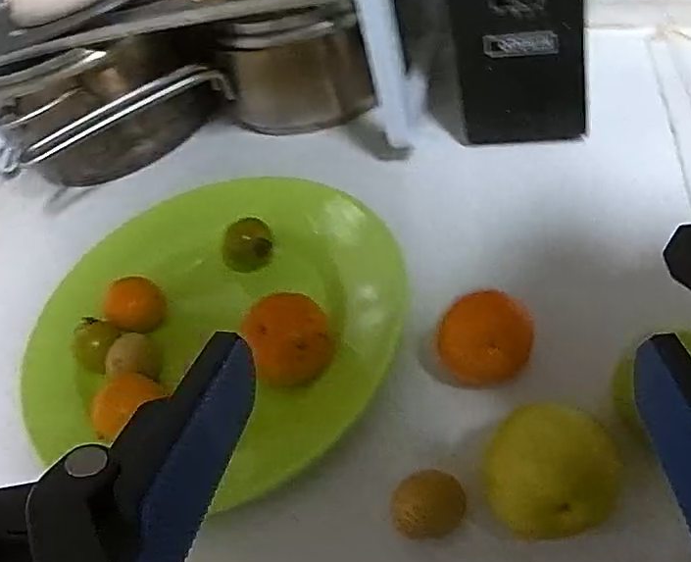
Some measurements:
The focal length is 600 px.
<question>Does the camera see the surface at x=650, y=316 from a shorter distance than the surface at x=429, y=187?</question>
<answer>Yep</answer>
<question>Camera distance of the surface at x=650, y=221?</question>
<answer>29.7 cm</answer>
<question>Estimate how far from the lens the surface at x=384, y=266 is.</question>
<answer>30.0 cm</answer>
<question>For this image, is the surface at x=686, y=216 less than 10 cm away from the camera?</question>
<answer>Nope</answer>
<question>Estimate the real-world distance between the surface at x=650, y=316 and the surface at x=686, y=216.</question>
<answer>7.6 cm</answer>
